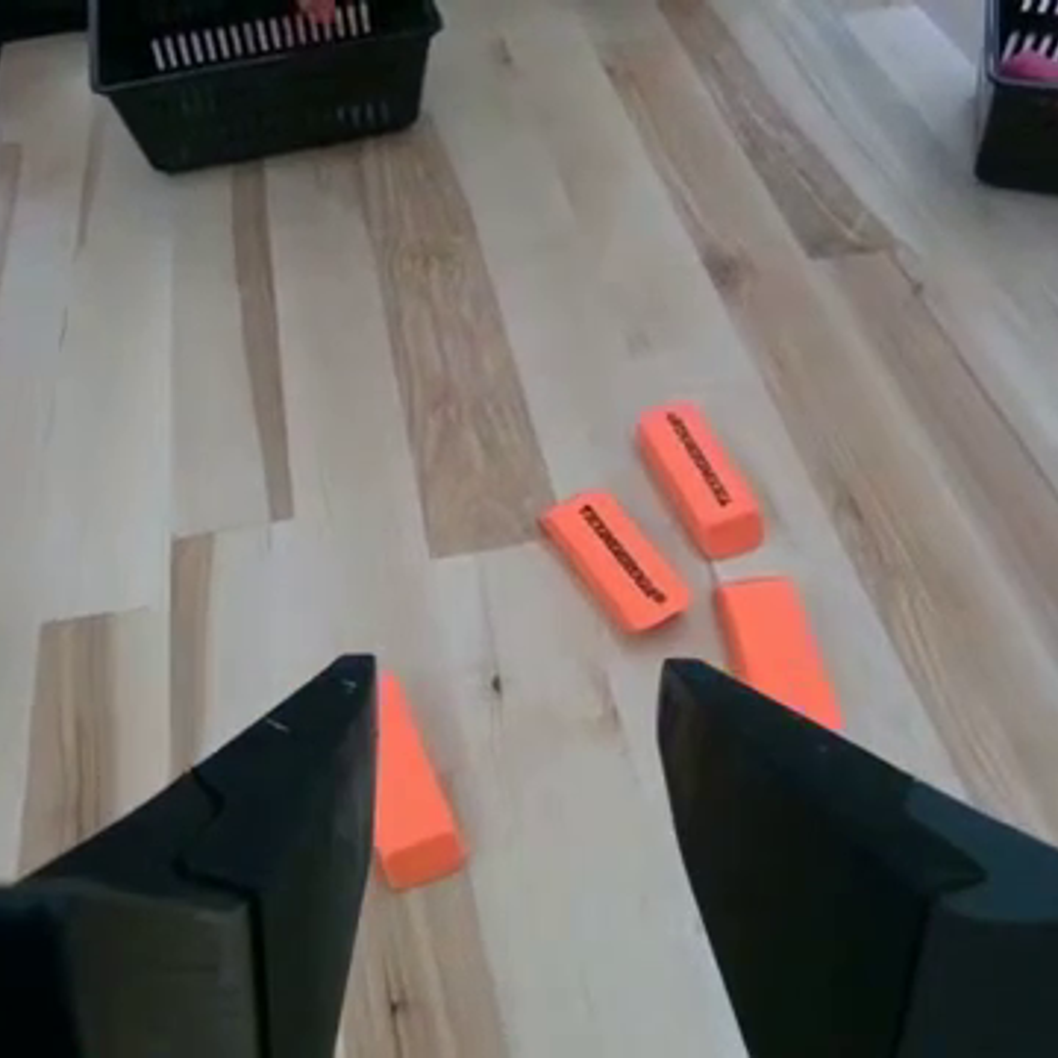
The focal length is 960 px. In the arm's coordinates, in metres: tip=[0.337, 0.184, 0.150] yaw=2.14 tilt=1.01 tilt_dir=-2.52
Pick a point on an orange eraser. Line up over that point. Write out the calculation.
Orange eraser: pixel (695, 468)
Spot straight below the gripper: (530, 1000)
Gap right in the image ≈ 0.064 m
Gap up in the image ≈ 0.159 m
Image right, in the arm's axes = (cos(yaw), sin(yaw)) = (cos(2.14), sin(2.14)) = (-0.539, 0.842)
Image up, in the arm's axes = (-sin(yaw), cos(yaw)) = (-0.842, -0.539)
Move = gap right × image right + gap up × image up = 0.064 × (-0.539, 0.842) + 0.159 × (-0.842, -0.539) = (-0.168, -0.032) m
New position = tip + move = (0.337, 0.184) + (-0.168, -0.032) = (0.169, 0.152) m
Length of the move = √((-0.168)² + (-0.032)²) = 0.171 m
Already lined up (within 0.02 m)? 0.171 ≥ 0.02, so no
